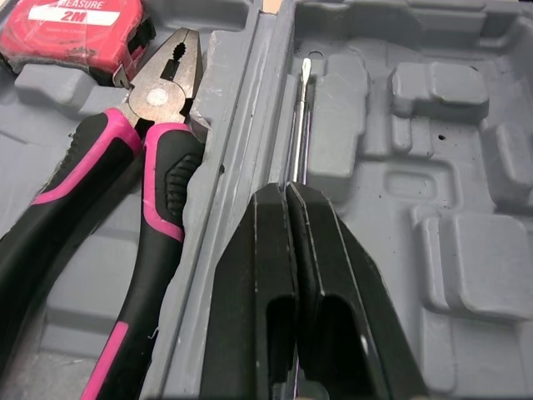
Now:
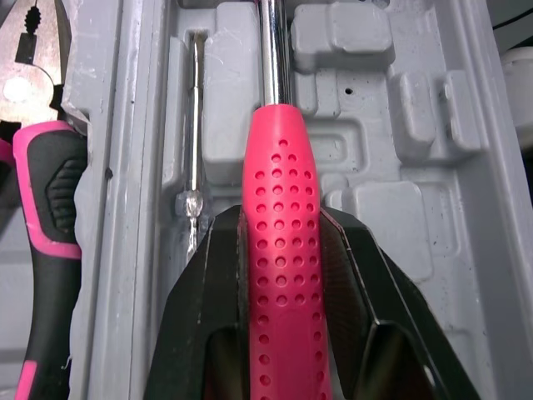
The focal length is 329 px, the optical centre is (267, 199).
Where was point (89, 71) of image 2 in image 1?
[217, 90]
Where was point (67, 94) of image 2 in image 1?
[196, 105]
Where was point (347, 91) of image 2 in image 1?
[440, 137]
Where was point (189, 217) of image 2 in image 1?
hidden
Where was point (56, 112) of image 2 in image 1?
[183, 117]
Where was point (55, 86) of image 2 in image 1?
[186, 98]
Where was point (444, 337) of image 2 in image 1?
on the gripper
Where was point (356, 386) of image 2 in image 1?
on the gripper
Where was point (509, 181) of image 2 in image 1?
out of view
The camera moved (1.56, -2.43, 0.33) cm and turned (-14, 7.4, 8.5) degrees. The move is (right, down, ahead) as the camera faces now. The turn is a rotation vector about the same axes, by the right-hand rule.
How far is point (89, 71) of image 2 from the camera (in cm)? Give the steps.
In image 1: (217, 90)
Lens distortion: small
Without the rotation = (217, 90) rotated by (14, -7.4, -8.5) degrees = (138, -1)
Parallax in y = -1 - 71 = -72 px
Pixels from centre = -1 - 199 = -200 px
Depth = (focal length * move down - pixels from centre * move ahead) / parallax = (329 * (-2.43) - (-200) * 0.33) / (-72) = (-799.47 - (-66)) / (-72) = -733.47 / (-72) = 10.2 cm
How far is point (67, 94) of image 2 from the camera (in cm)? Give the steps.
In image 1: (196, 105)
Lens distortion: small
Without the rotation = (196, 105) rotated by (14, -7.4, -8.5) degrees = (118, 21)
Parallax in y = 21 - 94 = -73 px
Pixels from centre = 21 - 199 = -178 px
Depth = (focal length * move down - pixels from centre * move ahead) / parallax = (329 * (-2.43) - (-178) * 0.33) / (-73) = (-799.47 - (-58.74)) / (-73) = -740.73 / (-73) = 10.1 cm
